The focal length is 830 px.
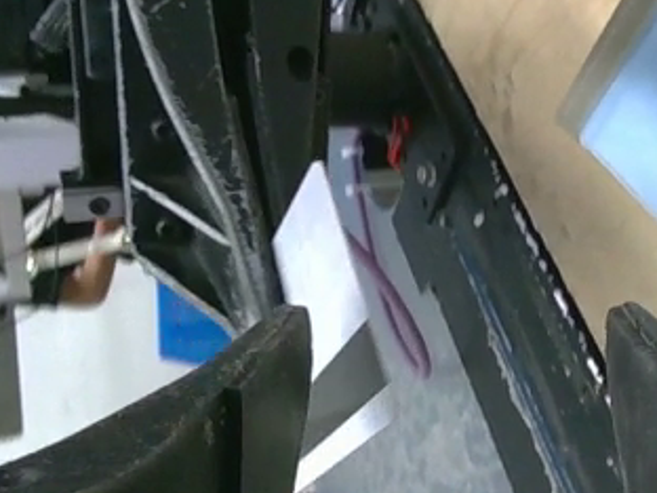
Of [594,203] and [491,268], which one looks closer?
[594,203]

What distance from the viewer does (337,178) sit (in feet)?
2.15

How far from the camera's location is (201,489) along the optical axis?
90 mm

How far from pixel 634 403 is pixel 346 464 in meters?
0.63

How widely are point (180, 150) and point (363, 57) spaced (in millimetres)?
291

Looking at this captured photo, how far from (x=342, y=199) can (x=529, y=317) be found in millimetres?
276

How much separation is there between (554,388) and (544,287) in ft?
0.16

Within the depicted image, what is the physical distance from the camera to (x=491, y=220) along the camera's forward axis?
1.463 feet

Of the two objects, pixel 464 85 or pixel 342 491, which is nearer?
pixel 464 85

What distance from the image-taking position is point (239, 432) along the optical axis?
10.4 cm

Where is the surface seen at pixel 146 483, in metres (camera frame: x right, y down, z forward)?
(-0.016, 0.021, 0.077)

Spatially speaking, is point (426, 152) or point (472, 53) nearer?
point (472, 53)

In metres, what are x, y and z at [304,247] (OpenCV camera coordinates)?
(-0.005, 0.000, 0.189)

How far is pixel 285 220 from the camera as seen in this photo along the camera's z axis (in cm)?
19.8

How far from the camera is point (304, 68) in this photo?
221 mm

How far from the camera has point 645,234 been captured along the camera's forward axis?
32.5 cm

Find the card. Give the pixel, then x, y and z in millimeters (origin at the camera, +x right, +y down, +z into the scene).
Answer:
[314,249], at (-2, 1, 184)

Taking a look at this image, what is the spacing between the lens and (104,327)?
3.76 m
